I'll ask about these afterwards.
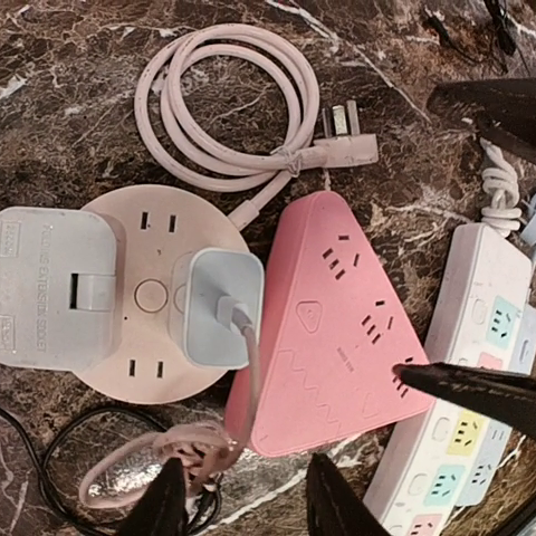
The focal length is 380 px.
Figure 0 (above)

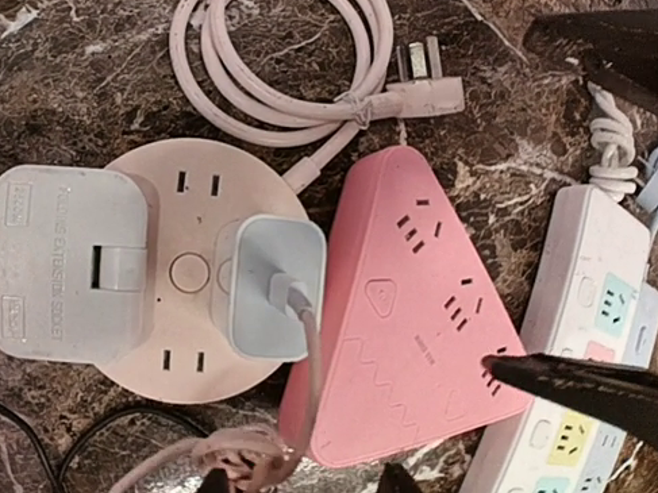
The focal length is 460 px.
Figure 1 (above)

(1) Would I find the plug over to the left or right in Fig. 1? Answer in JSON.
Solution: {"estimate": "right"}
